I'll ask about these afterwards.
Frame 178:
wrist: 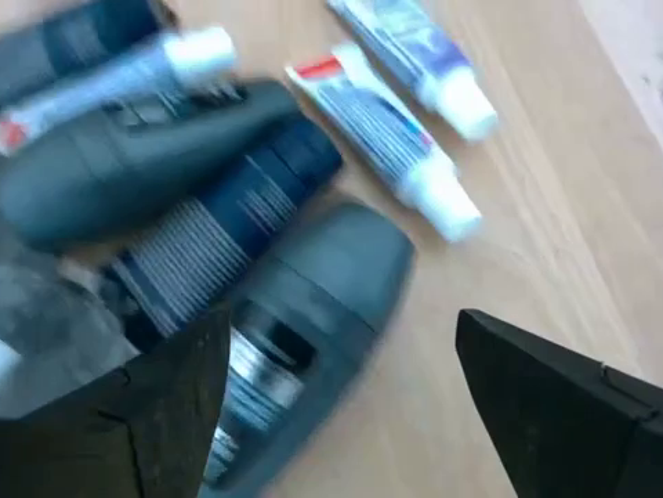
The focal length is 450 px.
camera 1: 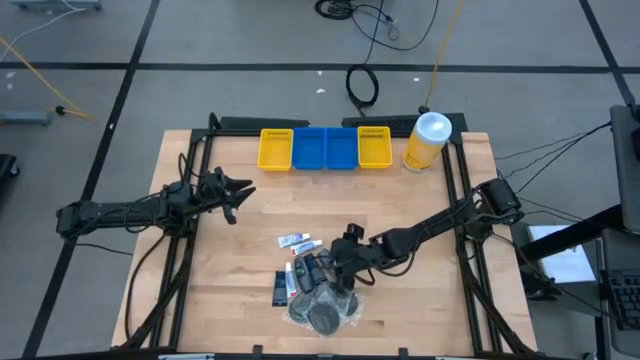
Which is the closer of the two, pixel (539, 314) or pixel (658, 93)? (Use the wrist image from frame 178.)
pixel (539, 314)
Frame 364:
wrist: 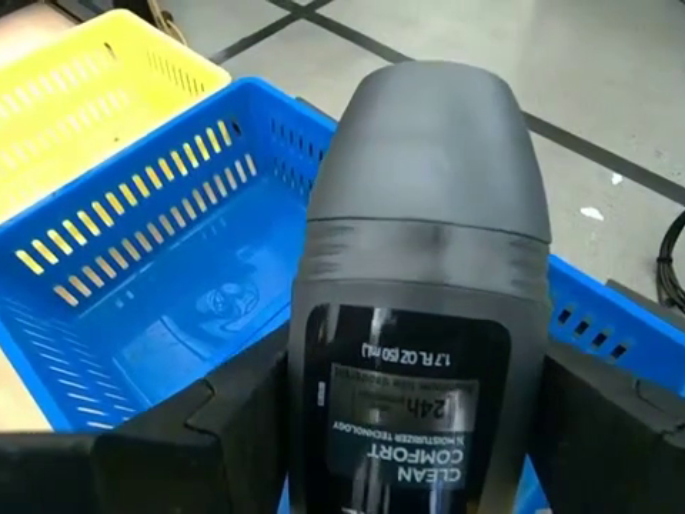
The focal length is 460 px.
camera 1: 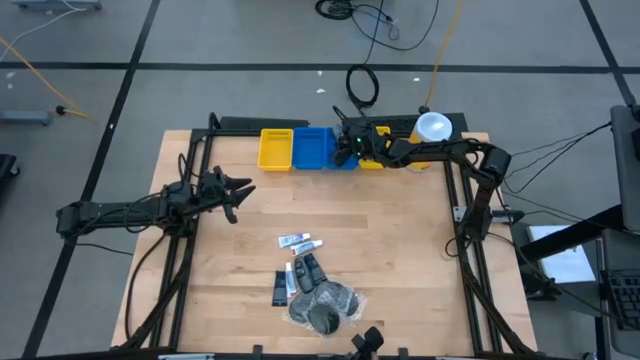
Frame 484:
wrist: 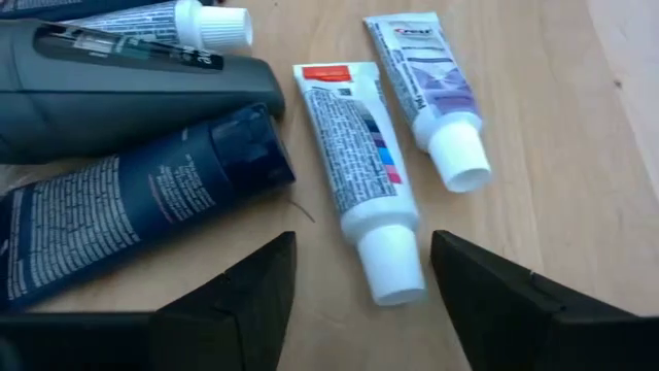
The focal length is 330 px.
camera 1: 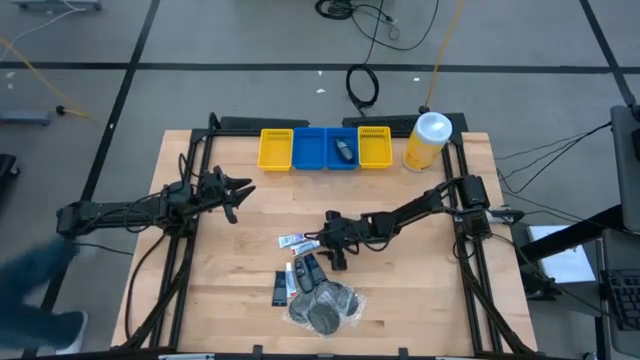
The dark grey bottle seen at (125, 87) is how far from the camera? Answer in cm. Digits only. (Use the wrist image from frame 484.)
10
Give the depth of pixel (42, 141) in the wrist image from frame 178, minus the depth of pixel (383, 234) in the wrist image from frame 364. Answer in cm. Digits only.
6
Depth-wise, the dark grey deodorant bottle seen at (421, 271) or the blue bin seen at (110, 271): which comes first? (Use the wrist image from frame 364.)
dark grey deodorant bottle
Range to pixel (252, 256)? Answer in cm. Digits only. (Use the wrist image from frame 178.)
16
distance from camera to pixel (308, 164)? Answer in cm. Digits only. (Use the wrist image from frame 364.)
23
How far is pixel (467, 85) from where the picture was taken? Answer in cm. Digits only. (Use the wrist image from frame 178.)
18
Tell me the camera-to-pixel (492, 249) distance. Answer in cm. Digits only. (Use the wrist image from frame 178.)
17
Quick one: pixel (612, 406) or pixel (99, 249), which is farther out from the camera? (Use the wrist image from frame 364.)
pixel (99, 249)
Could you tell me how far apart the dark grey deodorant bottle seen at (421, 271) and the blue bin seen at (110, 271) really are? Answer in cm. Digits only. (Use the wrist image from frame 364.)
20
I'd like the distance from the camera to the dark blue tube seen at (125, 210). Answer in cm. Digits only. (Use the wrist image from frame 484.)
10
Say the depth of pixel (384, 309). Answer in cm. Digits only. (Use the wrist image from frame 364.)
7
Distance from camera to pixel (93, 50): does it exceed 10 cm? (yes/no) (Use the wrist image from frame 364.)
yes
